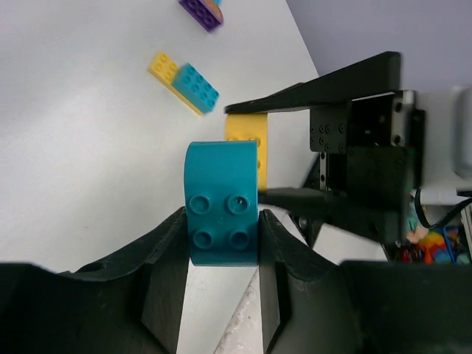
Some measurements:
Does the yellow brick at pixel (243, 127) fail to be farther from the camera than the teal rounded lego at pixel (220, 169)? no
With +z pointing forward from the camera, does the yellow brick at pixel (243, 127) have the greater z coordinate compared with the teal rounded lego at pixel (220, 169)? yes
